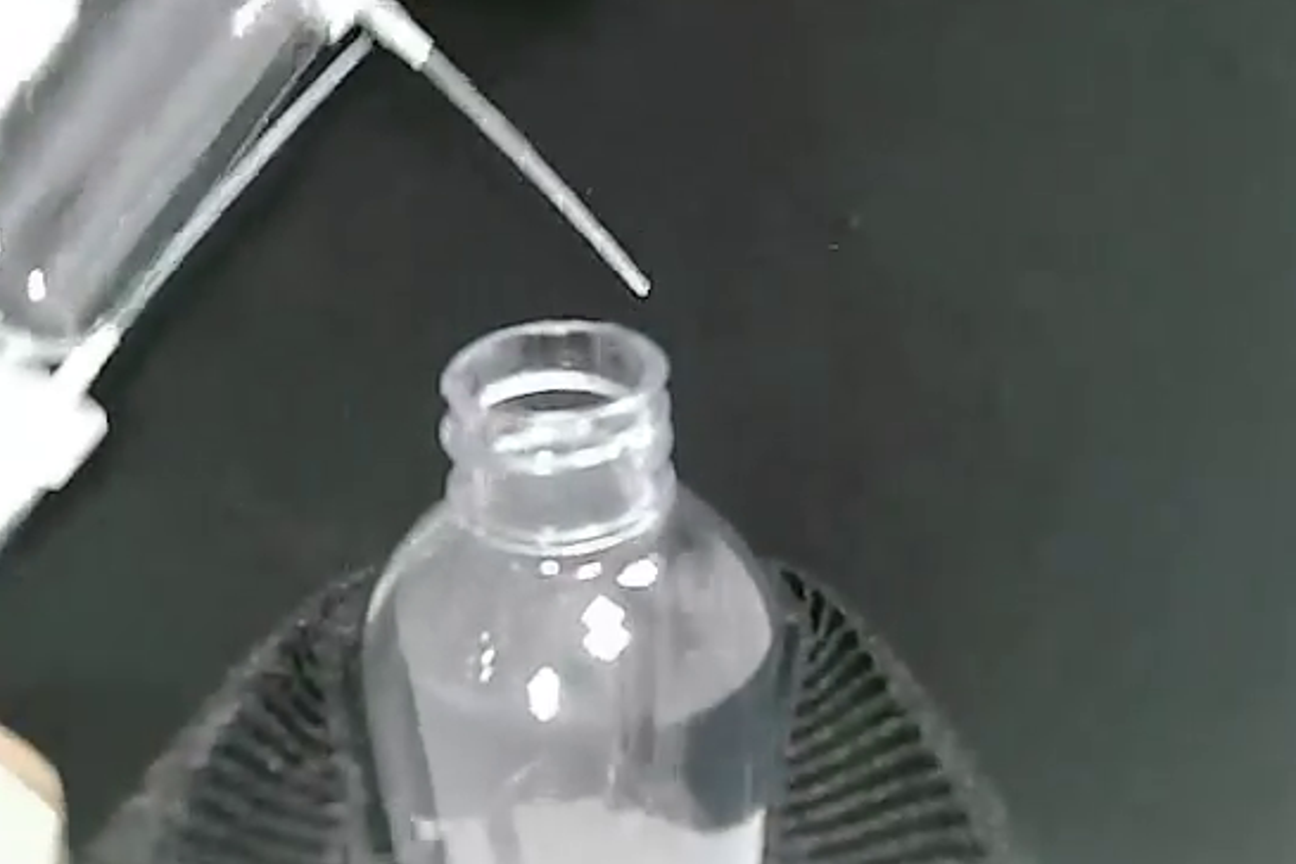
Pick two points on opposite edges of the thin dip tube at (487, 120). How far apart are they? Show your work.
Physical span ≈ 9.8 cm
Edge pixels: (374, 7), (649, 282)
Apparent span = √((649 − 374)² + (282 − 7)²) = 389 px
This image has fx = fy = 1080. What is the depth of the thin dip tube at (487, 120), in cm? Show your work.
Distance = focal length × physical span / apparent span = 1080 × 9.8 / 389 = 27.2 cm
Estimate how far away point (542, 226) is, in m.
0.286
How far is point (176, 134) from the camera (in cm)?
23.1
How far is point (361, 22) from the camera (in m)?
0.258
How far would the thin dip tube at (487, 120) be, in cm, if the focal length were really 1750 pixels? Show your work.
Distance = focal length × physical span / apparent span = 1750 × 9.8 / 389 = 44.1 cm
